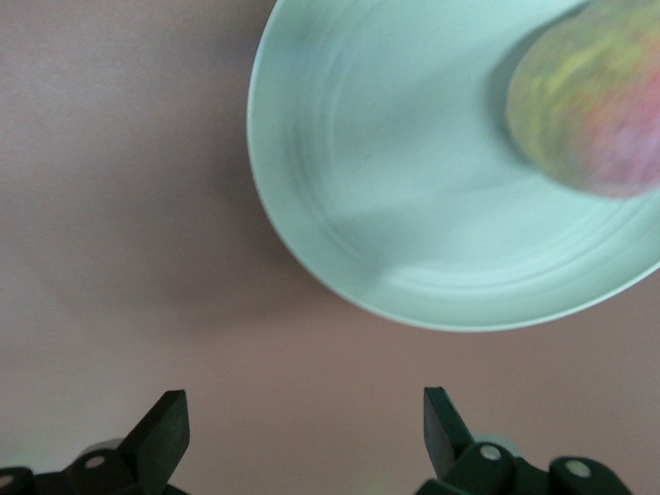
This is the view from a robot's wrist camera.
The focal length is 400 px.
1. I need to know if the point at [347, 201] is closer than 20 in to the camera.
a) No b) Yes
b
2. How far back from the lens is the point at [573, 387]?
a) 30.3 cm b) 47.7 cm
a
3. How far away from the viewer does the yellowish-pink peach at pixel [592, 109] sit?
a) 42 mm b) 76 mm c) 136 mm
c
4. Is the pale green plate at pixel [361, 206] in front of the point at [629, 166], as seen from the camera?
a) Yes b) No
b
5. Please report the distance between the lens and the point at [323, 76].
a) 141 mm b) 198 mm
b
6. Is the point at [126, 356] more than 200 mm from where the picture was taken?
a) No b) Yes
b
